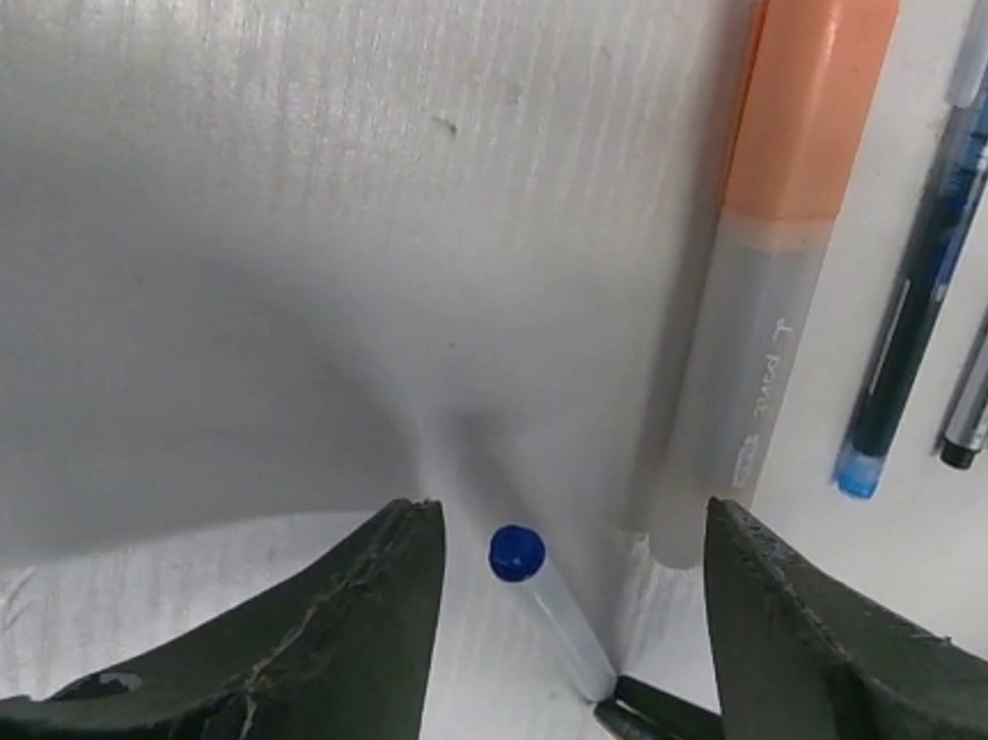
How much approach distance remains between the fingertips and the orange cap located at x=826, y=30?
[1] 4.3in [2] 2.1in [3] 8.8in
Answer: 2
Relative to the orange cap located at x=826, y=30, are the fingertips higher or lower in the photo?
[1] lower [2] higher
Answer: 1
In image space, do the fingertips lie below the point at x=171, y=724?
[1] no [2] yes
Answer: 1
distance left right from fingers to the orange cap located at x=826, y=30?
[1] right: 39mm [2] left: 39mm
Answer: 1
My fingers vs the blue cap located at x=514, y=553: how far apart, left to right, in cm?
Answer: Left: 1.0cm.
